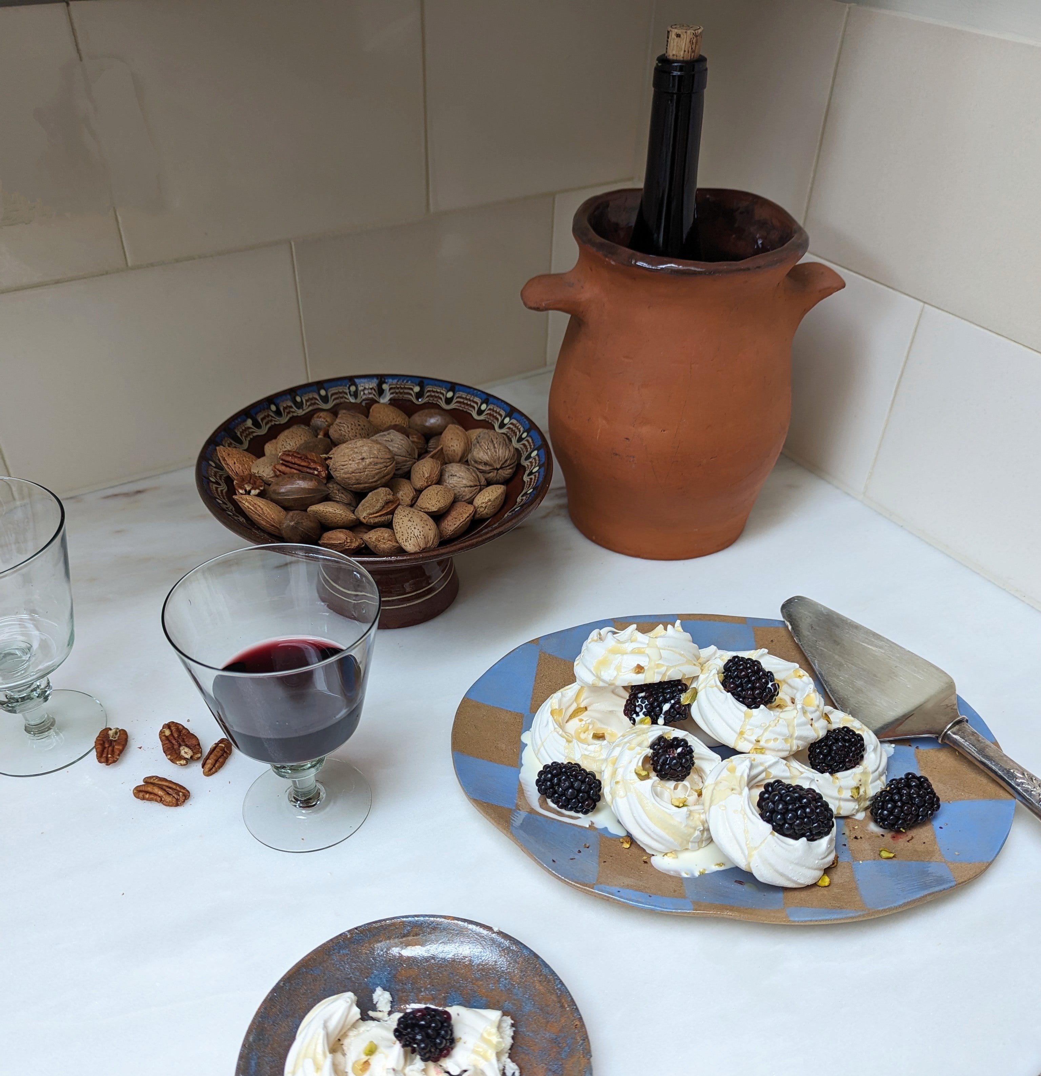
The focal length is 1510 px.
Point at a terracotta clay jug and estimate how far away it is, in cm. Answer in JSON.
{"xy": [676, 369], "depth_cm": 82.5}
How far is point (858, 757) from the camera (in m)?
0.730
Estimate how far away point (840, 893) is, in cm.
69.0
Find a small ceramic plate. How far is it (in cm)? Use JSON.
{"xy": [723, 889], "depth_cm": 69.2}
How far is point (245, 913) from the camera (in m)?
0.695
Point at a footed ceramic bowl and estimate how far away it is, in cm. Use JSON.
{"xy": [408, 393], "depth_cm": 90.3}
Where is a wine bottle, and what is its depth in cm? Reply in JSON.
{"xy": [674, 151], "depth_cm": 81.2}
